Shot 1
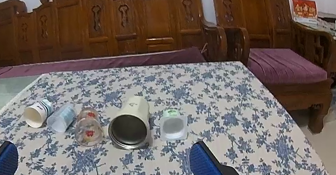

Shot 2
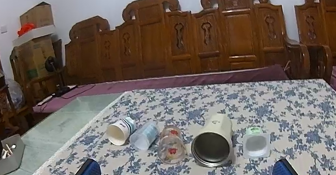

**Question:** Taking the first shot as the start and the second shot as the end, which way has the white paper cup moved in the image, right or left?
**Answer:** Right

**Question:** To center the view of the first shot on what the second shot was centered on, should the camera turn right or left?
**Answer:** Left

